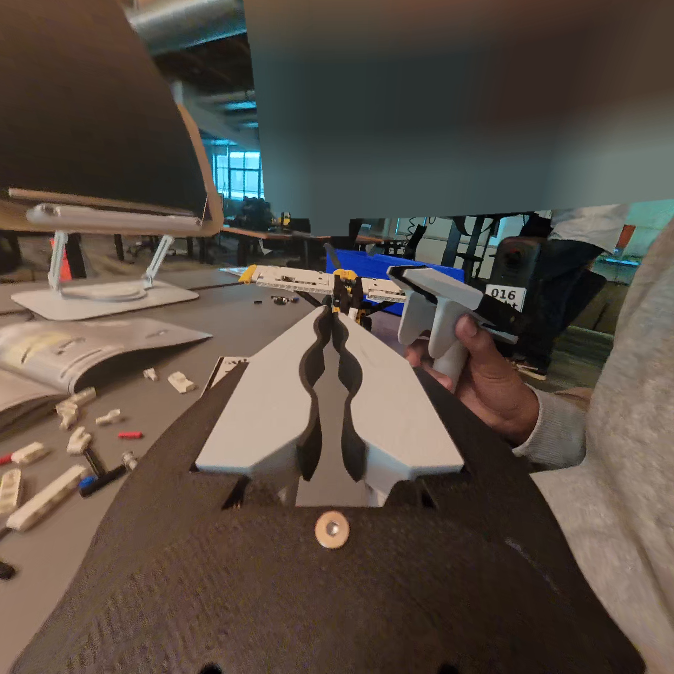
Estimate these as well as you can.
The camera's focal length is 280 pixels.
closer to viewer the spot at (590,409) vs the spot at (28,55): The spot at (590,409)
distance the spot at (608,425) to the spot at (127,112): 26in
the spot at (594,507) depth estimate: 7in
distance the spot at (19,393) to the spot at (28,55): 17in
